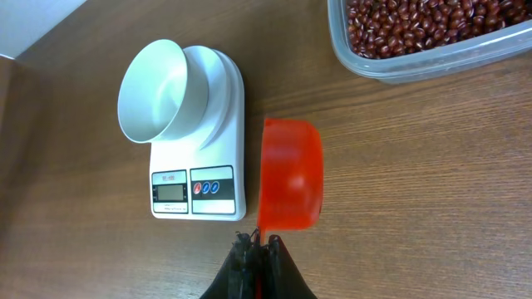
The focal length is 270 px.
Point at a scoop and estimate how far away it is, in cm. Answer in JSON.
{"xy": [291, 196], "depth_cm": 11.3}
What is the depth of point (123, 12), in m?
0.543
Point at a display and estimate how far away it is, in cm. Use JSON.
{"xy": [169, 191], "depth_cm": 35.6}
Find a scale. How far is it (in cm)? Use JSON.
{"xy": [191, 127], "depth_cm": 30.8}
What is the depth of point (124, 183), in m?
0.443
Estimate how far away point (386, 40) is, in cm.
20.5
